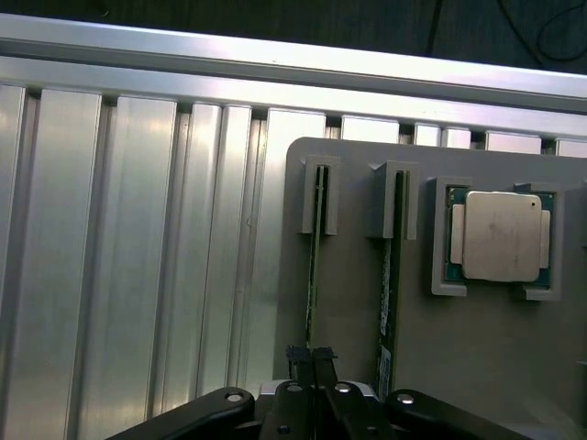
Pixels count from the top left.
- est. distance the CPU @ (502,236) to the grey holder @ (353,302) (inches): 3
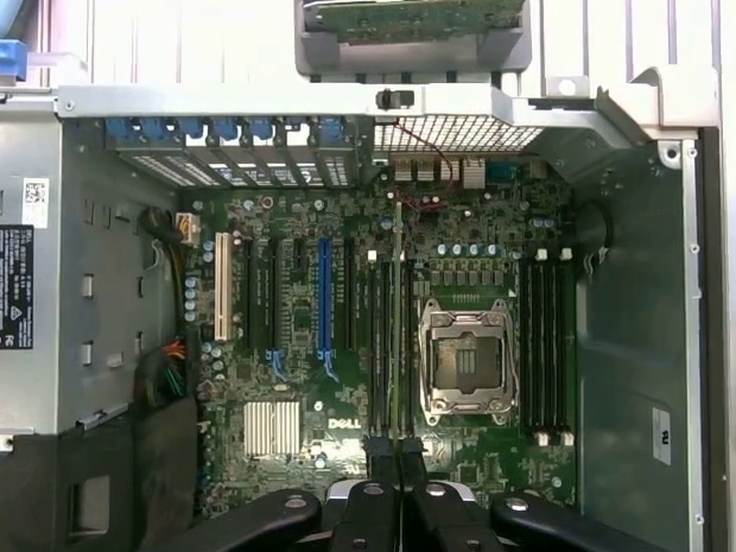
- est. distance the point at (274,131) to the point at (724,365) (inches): 11
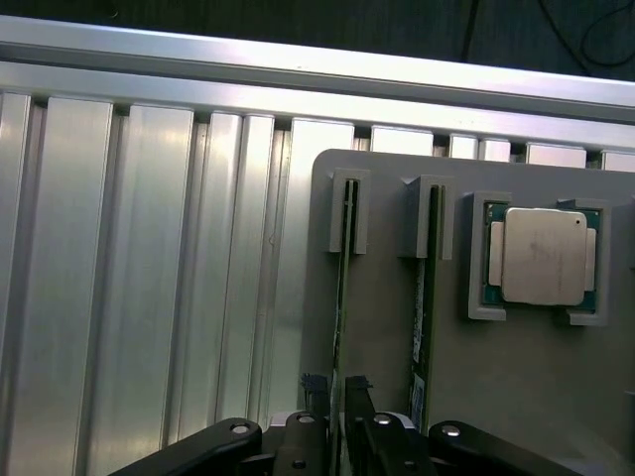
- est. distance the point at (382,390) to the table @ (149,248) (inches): 5
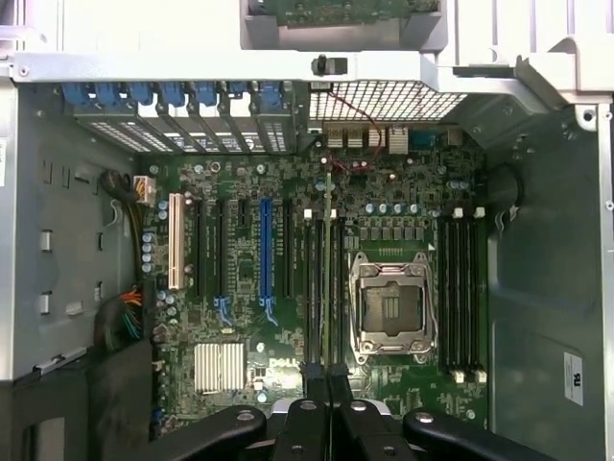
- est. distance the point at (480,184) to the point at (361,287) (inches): 6
